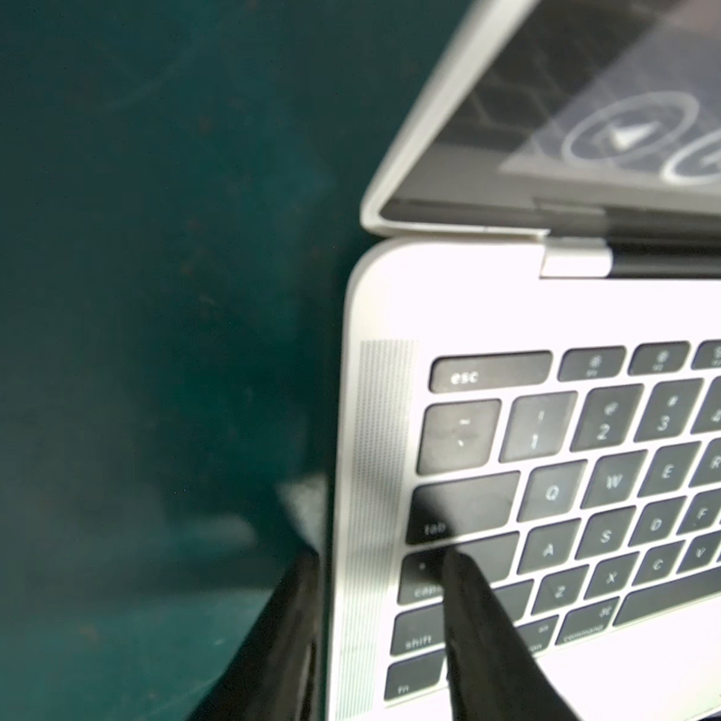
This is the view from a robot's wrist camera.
Operator: gripper pushed 3 cm where it points... still short of the laptop? Reply YES or NO.
Robot: NO
Operator: is it lined up with the laptop within 5 cm or not
Reply YES or NO.
Robot: NO
